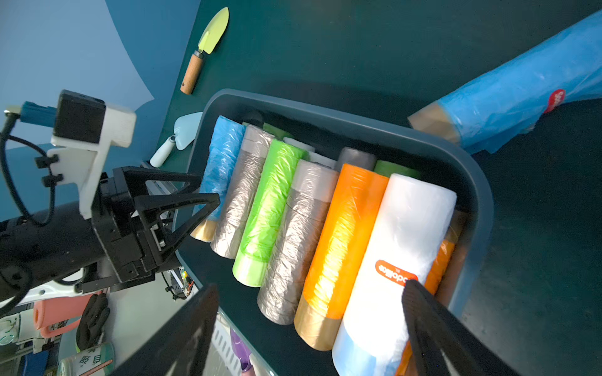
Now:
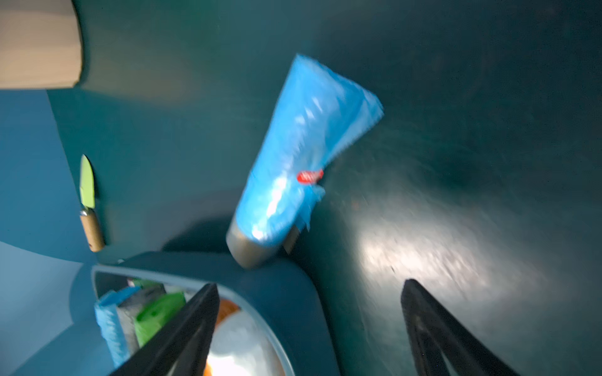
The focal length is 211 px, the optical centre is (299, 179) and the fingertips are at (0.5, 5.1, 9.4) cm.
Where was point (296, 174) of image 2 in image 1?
[555, 89]
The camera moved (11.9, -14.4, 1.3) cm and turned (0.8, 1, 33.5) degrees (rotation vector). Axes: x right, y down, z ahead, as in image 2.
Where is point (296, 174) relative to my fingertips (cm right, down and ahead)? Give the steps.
Same point in image 1: (555, 89)
Lens distortion: small
Corrected for the turn = (555, 89) rotated by (-0.8, -1, -33.5) degrees = (456, -28)
Disparity in y = -28 - 174 = -202 px
Pixels from centre = -28 - 179 = -207 px
Depth = (focal length * move down - pixels from centre * move ahead) / disparity = (211 * (-14.4) - (-207) * 1.3) / (-202) = (-3038.4 - (-269.1)) / (-202) = -2769.3 / (-202) = 13.7 cm
Right of the camera = (x - centre x) * depth / focal length = (296 - 299) * 13.7 / 211 = -0.2 cm
Down from the camera = (y - centre y) * depth / focal length = (174 - 179) * 13.7 / 211 = -0.3 cm
From the fingertips = (right, down, depth) - fingertips = (-0.2, -0.3, 13.7) - (0.5, 5.1, 9.4) = (-0.7, -5.4, 4.3) cm
Between the fingers? no
